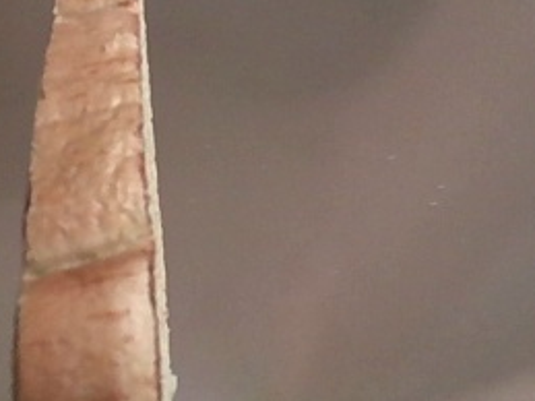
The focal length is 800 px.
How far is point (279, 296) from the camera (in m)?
0.626
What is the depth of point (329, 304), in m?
0.649
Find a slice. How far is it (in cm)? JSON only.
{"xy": [93, 383], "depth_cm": 9.8}
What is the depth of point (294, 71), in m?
0.514
